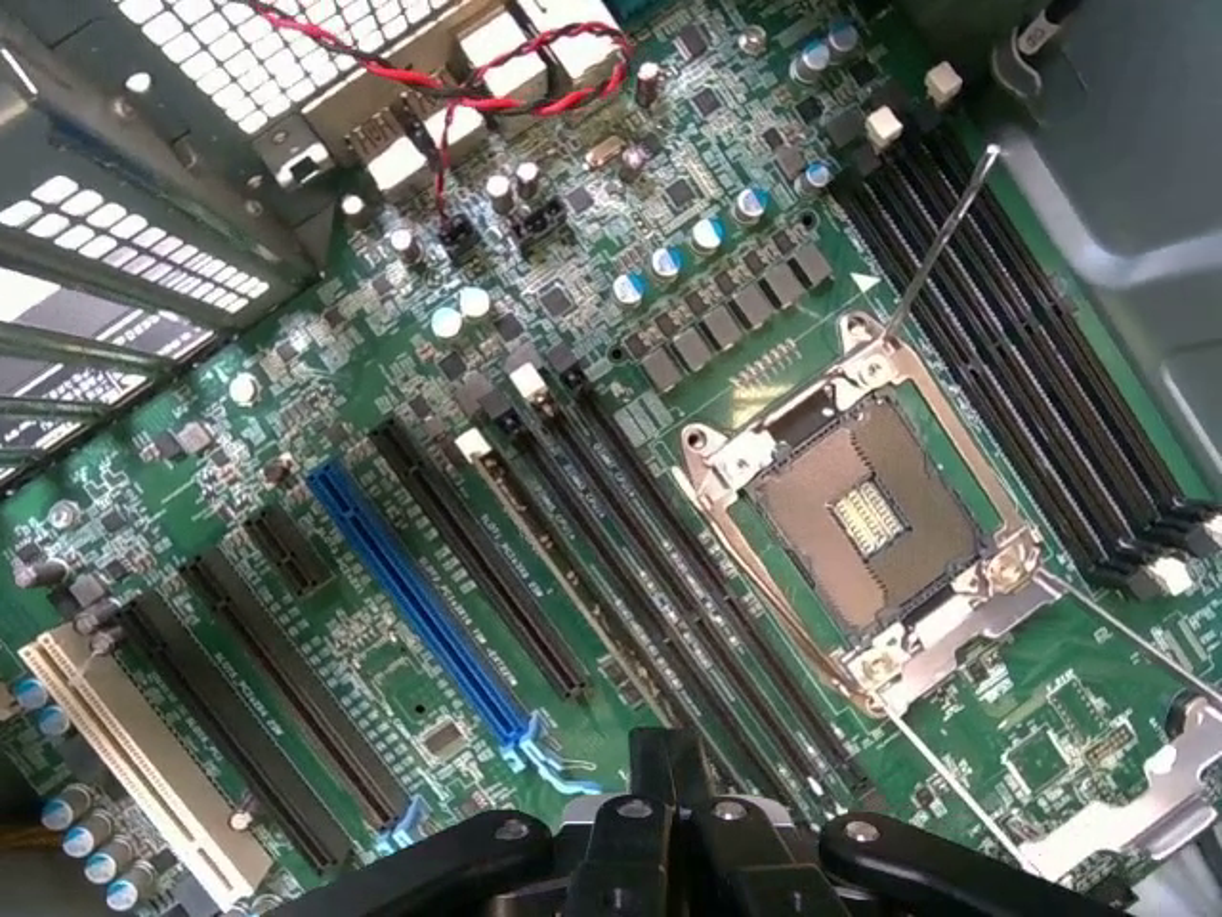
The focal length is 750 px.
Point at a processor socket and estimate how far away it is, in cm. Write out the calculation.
Position in the image: (871, 514)
Edge pixels: (785, 398), (960, 651)
Size in pixels = sqrt((960 - 785)^2 + (651 - 398)^2) = 308 px
True size ≈ 8.6 cm
Depth = focal length * true size / size in pixels = 750 * 8.6 / 308 = 20.9 cm
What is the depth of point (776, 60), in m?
0.21
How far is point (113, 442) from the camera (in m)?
0.20
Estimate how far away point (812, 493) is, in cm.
21.5
